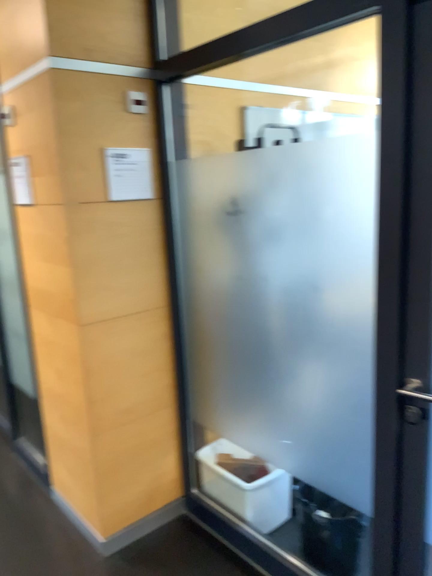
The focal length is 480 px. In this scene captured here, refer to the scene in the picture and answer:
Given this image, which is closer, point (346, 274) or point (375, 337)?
point (375, 337)

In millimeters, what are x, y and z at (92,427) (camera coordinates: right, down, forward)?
(-537, 637, 2109)

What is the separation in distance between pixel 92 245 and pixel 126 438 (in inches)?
35.2

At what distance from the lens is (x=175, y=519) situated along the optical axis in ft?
7.99

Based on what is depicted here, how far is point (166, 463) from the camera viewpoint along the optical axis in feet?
7.77

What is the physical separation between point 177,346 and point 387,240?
122 centimetres

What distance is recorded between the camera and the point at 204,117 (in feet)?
7.35

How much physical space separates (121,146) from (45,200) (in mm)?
470

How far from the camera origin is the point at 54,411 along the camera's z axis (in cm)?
248

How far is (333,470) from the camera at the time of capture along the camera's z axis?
1715 millimetres

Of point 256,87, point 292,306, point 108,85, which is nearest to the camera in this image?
point 292,306

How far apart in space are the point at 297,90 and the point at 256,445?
1.87 m

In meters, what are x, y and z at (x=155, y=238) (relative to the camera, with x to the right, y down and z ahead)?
(-0.27, -0.19, 2.17)

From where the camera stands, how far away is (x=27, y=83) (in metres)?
2.07

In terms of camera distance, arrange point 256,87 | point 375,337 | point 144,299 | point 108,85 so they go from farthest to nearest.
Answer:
point 256,87
point 144,299
point 108,85
point 375,337

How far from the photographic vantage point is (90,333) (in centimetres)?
204

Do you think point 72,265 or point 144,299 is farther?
point 144,299

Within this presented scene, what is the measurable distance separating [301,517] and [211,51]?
2.00 m

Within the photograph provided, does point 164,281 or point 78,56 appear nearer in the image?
point 78,56

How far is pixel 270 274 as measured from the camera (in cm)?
181

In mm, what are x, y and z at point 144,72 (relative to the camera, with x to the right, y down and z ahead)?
(-297, -876, 2016)

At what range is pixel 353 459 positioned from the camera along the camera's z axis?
1630 mm

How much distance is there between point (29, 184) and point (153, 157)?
0.63 metres
